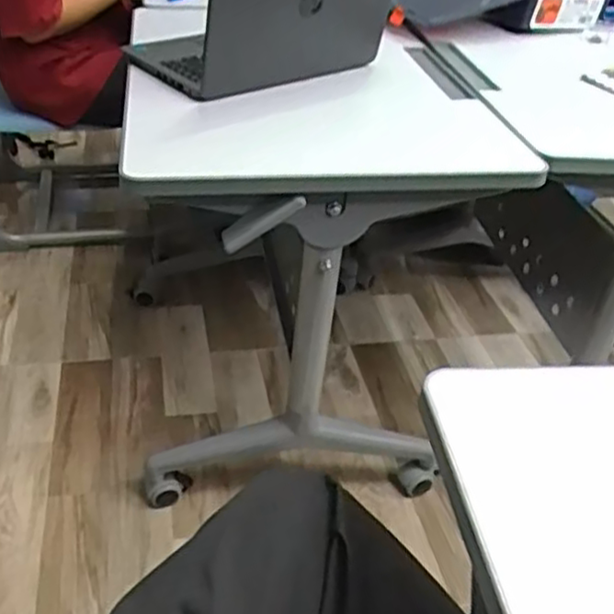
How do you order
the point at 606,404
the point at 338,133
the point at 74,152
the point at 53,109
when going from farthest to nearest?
the point at 74,152
the point at 53,109
the point at 338,133
the point at 606,404

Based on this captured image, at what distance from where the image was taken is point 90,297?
1566 mm

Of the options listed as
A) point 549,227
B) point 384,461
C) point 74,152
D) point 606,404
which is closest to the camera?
point 606,404

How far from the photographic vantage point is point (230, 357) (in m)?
1.44

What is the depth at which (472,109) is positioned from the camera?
37.58 inches

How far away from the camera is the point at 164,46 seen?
1016 millimetres

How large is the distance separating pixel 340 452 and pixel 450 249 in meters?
0.67

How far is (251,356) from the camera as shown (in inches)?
56.11

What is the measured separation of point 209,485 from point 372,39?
2.393ft

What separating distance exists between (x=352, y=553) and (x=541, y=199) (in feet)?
3.03

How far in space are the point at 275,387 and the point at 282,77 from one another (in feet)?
2.33

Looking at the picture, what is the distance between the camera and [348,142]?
3.206 ft

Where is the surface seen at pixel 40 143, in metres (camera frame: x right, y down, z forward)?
(-0.863, -0.529, 2.219)

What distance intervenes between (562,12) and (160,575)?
1.17 meters

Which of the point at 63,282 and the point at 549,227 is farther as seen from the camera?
the point at 63,282

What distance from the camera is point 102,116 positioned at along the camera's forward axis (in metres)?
1.53

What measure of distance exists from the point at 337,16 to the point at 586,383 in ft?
1.97

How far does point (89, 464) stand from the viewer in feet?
3.98

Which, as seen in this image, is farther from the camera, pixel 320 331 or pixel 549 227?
pixel 549 227

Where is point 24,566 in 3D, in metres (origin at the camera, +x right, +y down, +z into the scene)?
(-0.423, 0.388, 1.051)

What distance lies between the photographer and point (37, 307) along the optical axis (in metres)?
1.57

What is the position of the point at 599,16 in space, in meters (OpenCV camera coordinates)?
(0.538, -0.536, 1.294)

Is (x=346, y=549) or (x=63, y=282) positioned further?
(x=63, y=282)
